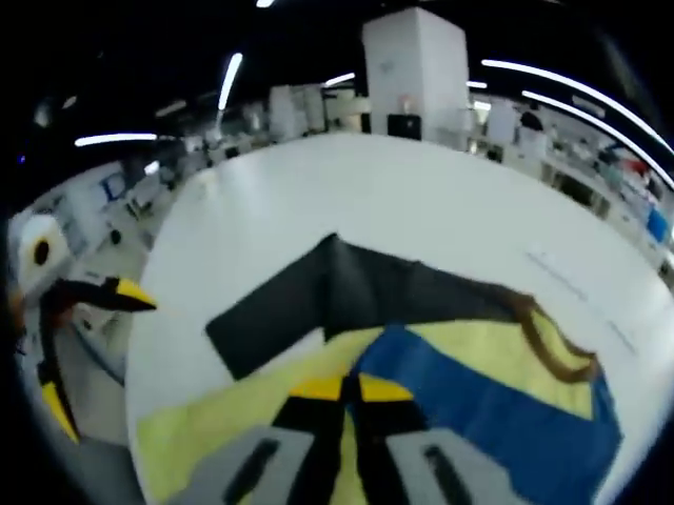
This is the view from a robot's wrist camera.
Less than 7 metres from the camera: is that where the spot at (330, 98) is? yes
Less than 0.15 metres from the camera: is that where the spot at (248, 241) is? no
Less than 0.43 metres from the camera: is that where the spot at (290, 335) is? yes
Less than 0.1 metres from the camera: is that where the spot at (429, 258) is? no
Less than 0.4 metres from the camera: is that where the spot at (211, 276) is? yes
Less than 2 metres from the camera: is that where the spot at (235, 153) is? no
